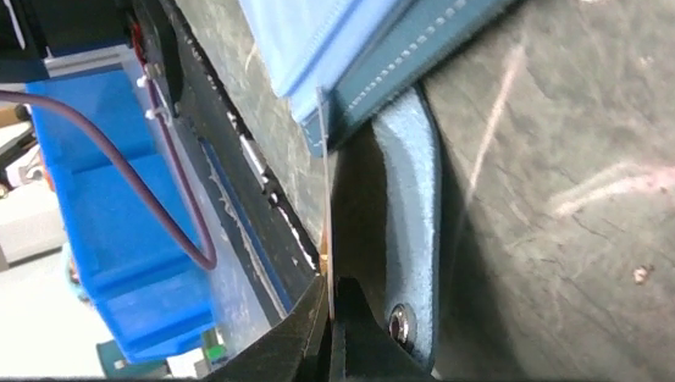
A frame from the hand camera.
[request] Given the spot at (402,138) and the spot at (10,161), return the one farther from the camera.
[reply] The spot at (10,161).
[request] Which of these is closer to the viewer: the spot at (549,89) or the spot at (5,349)?
[reply] The spot at (549,89).
[request] Say the depth of the spot at (389,191).
[reply] About 118 millimeters.
[request] Depth reading at the spot at (309,248)?
[reply] About 205 millimeters.
[request] Using depth, how far is the spot at (389,191) from the spot at (5,349)?
[reply] About 3289 millimeters.
[request] How far away does the spot at (37,242) sit from the point where this was shot?
[reply] About 3008 millimeters.
[request] How far apart, point to point, are the spot at (549,89) and the spot at (309,248)?
[reply] About 142 millimeters.
